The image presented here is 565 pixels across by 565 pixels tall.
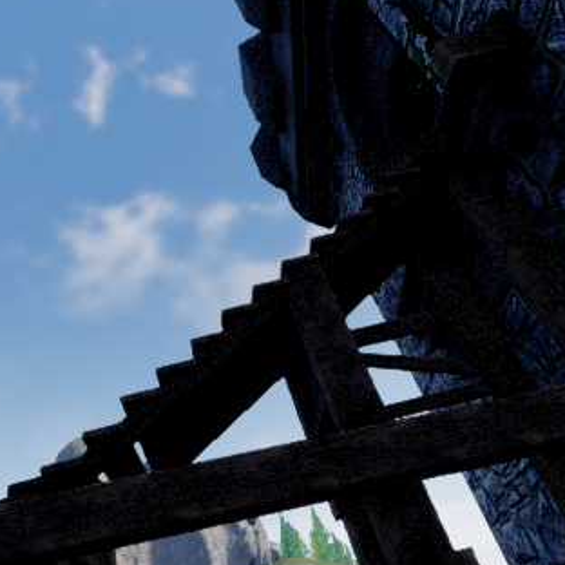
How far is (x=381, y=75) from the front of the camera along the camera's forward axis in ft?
32.5

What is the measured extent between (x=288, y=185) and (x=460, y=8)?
8.70m

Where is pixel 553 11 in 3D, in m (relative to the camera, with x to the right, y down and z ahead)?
(2.08, -2.17, 5.07)

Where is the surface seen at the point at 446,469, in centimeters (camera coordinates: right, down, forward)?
(110, 133, 448)

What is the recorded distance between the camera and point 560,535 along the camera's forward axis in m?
7.82

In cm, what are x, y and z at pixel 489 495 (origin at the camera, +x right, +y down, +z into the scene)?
(298, 320, 964)

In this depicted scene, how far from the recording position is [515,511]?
8.91 m

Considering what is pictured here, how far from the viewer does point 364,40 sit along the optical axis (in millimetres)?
10118

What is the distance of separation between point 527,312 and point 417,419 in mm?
2941

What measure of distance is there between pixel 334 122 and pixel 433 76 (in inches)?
188

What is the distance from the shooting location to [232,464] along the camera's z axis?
4.12 metres

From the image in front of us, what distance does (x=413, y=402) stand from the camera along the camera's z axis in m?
6.22

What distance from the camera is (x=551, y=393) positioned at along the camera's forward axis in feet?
15.8

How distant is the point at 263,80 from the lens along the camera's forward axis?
12.4 meters

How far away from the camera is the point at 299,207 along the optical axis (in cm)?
1435

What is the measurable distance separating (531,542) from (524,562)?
0.66 meters
